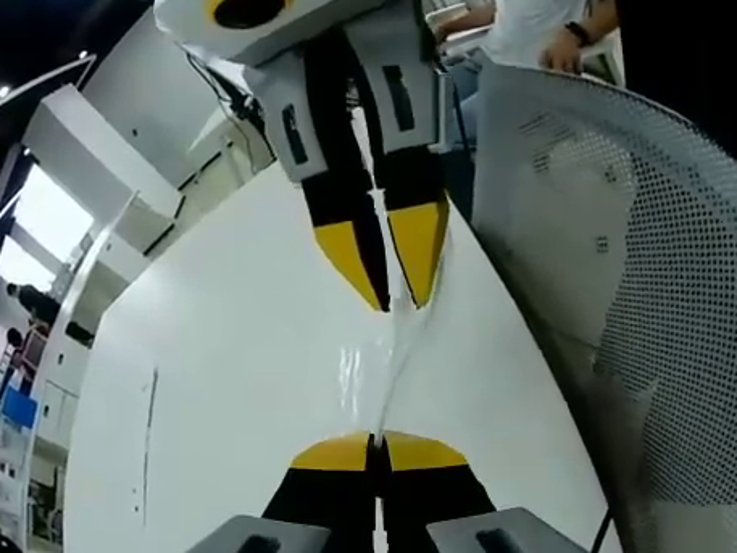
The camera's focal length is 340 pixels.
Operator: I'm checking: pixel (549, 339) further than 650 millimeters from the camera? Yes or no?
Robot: no
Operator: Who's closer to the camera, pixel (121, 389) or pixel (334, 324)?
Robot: pixel (334, 324)
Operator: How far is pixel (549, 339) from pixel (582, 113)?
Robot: 188 millimeters
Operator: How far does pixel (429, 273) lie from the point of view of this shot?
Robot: 164 millimeters
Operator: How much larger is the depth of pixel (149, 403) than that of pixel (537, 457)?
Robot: 304 millimeters
